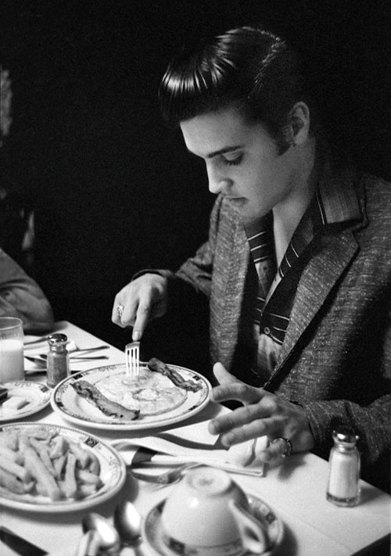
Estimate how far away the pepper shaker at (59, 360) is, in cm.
122.2
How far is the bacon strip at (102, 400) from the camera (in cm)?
109.1
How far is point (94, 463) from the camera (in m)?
0.851
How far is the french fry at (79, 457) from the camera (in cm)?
85.8
